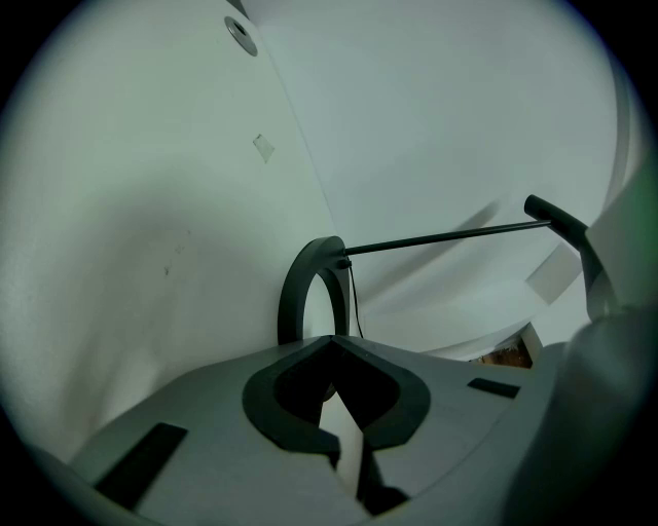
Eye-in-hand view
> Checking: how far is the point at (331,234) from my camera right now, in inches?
10.4 inches
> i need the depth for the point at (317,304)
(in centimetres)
15.1 centimetres
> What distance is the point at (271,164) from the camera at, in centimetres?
11.6 centimetres
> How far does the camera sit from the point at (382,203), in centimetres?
26.6 centimetres
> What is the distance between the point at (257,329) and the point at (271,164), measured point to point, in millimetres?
127 millimetres
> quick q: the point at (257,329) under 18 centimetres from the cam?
Yes
